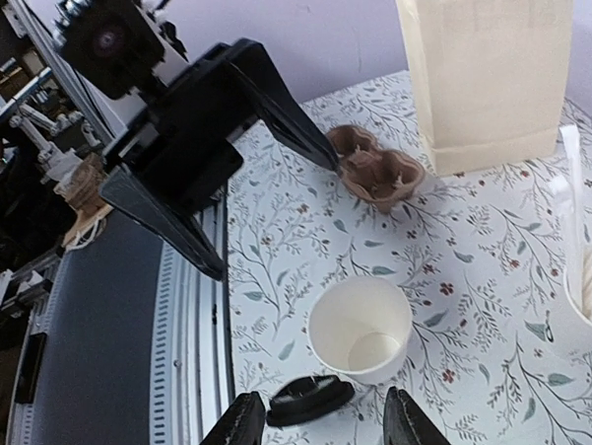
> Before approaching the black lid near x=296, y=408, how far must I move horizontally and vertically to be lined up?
left by 1.8 cm / down by 17.2 cm
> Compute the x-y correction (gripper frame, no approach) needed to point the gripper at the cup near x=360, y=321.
right by 4.5 cm / down by 14.1 cm
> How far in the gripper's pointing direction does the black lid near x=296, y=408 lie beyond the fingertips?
12.0 cm
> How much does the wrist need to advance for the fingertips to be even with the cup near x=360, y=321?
20.9 cm
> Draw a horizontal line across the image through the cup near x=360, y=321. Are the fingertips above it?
no
